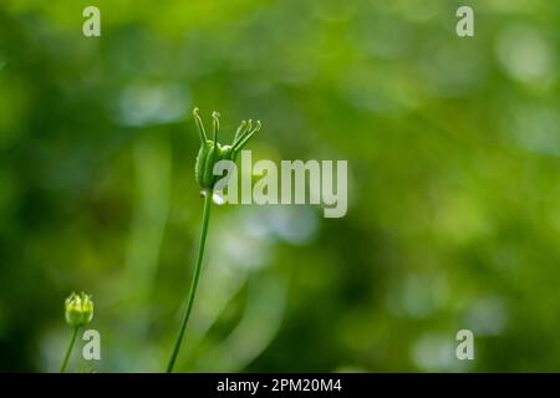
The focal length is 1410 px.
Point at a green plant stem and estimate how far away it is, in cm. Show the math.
Pixel: (194, 277)
Endpoints: (172, 371), (212, 192)
Size in pixels = √((212 - 172)² + (371 - 192)²) = 183 px
True size ≈ 4.5 cm
Distance = focal length · true size / size in pixels = 1410 · 4.5 / 183 = 34.7 cm
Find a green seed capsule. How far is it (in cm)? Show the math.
Pixel: (218, 149)
Endpoints: (197, 182), (243, 121)
Size in pixels = √((243 - 197)² + (182 - 121)²) = 76 px
True size ≈ 2.0 cm
Distance = focal length · true size / size in pixels = 1410 · 2.0 / 76 = 37.1 cm
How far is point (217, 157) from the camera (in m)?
0.36
